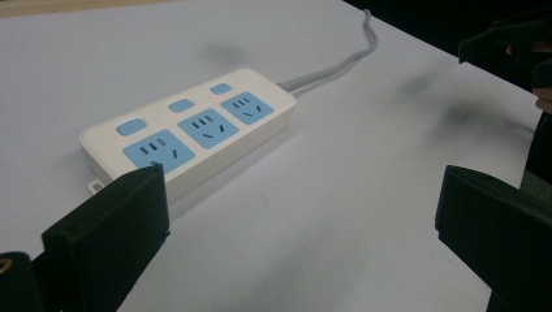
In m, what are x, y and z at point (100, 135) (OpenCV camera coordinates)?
(-0.118, -0.014, 0.188)

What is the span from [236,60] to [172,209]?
218mm

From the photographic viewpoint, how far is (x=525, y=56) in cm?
30.8

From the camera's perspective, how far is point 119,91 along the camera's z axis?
26.2 centimetres

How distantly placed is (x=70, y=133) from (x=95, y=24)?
0.618 feet

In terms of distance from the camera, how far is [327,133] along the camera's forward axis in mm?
286

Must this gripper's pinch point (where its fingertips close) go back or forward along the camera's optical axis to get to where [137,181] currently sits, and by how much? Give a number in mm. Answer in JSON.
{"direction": "back", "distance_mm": 39}

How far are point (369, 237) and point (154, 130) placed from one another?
0.575 feet

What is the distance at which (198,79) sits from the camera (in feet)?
0.99

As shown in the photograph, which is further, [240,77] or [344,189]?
[240,77]

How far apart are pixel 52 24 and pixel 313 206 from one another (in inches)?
13.71

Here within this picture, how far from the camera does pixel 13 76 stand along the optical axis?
247 millimetres

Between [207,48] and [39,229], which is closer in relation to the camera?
[39,229]

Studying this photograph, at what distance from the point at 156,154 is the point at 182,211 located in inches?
1.68

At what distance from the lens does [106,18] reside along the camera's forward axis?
0.35 metres

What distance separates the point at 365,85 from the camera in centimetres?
37.1

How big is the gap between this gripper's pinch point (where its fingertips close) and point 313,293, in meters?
0.10

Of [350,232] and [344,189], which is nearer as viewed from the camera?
[350,232]

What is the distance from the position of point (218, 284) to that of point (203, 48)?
0.28 metres

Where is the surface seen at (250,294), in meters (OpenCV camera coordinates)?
(-0.015, 0.082, 0.166)

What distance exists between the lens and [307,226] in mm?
206

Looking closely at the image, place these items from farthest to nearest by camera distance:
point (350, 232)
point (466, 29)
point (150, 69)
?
point (466, 29)
point (150, 69)
point (350, 232)

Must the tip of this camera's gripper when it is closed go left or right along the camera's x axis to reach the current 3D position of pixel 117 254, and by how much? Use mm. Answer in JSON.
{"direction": "left", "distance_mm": 46}

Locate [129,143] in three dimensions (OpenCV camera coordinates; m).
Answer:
(-0.098, -0.008, 0.188)

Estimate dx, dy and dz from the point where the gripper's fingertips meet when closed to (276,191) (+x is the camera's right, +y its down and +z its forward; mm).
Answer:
(-9, 20, 109)

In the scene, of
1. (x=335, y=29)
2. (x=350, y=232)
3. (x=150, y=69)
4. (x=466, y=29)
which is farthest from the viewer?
(x=466, y=29)

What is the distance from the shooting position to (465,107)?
1.269 feet
